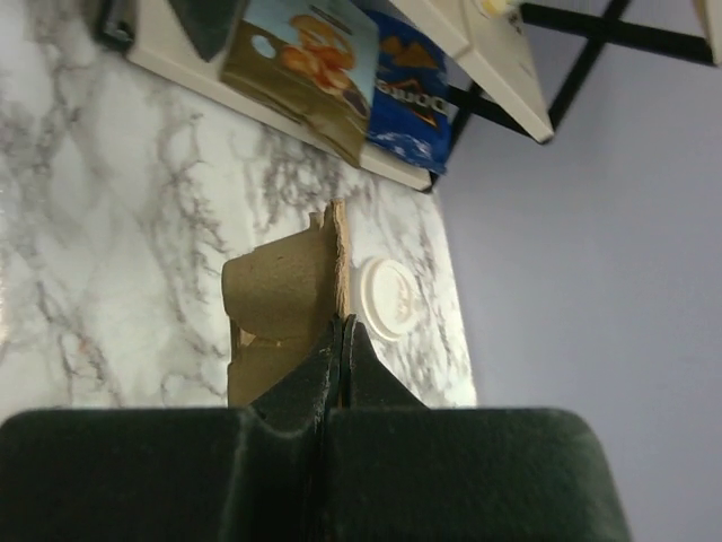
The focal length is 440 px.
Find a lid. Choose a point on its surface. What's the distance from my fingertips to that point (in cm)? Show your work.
Where the fingertips would meet: pixel (345, 332), depth ≈ 14.9 cm
Lid: pixel (389, 293), depth ≈ 44.8 cm
Forward = object depth - fingertip depth = 44.8 - 14.9 = 29.9 cm
Right of the fingertips ≈ 3.2 cm
Down from the fingertips ≈ 0.0 cm
Total distance = √(forward² + right² + down²) = √(29.9² + 3.2² + 0.0²) = 30.1 cm
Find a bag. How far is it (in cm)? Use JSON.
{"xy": [410, 115], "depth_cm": 63.8}
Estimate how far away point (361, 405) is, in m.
0.08
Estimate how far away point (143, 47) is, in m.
0.39
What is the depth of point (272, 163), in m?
0.52
